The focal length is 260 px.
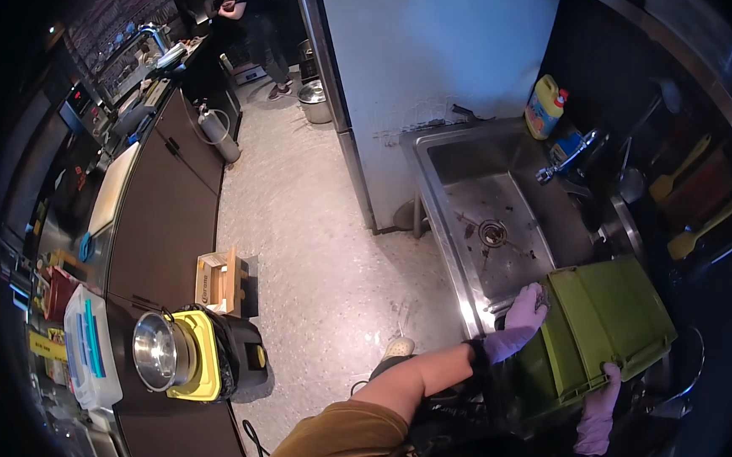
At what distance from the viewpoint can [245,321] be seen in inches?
50.06

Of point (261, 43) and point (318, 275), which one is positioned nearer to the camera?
point (318, 275)

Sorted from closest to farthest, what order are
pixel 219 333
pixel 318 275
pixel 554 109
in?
pixel 554 109 → pixel 219 333 → pixel 318 275

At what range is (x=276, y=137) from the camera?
6.535 feet

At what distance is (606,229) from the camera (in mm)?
543

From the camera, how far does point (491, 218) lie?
904 millimetres

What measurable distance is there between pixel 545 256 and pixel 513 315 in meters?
0.54

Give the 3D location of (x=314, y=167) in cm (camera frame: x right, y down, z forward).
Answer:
(-36.7, -42.2, 175.7)

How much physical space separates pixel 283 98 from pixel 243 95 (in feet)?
2.41

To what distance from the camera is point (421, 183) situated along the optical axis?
73.4 cm

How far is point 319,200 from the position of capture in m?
1.64

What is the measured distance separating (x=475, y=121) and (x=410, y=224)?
2.203 feet

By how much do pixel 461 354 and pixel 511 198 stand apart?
79.3 centimetres

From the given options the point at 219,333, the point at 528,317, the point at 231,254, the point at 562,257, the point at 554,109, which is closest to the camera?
the point at 528,317

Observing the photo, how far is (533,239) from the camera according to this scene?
0.83 metres

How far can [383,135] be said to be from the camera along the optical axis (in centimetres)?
79.7

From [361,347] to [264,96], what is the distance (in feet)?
8.17

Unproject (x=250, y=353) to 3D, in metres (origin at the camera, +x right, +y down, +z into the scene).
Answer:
(-0.630, 0.654, 1.165)

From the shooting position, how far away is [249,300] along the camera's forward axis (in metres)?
1.36

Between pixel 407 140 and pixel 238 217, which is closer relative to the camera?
pixel 407 140

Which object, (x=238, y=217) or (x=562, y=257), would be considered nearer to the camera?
(x=562, y=257)

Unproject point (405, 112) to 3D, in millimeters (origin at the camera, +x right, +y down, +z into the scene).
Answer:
(114, -354, 731)

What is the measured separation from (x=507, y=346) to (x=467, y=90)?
71.4 centimetres
